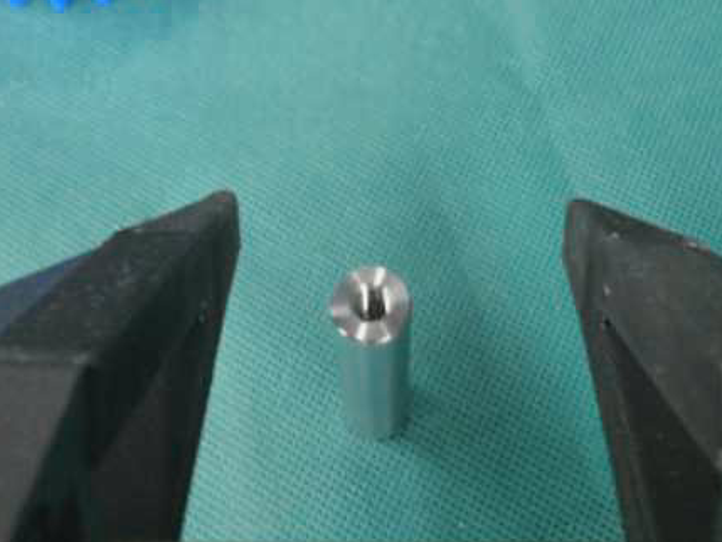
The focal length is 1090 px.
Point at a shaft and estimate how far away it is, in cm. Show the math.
Position in the image: (371, 349)
Edges: (339, 353), (409, 353)
Size in the image = 409 − 339 = 70 px
Actual size ≈ 1.1 cm
Depth = focal length × actual size / size in the image = 1090 × 1.1 / 70 = 17.1 cm
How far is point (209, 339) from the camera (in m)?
0.14
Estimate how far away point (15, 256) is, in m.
0.21
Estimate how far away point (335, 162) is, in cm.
22.4
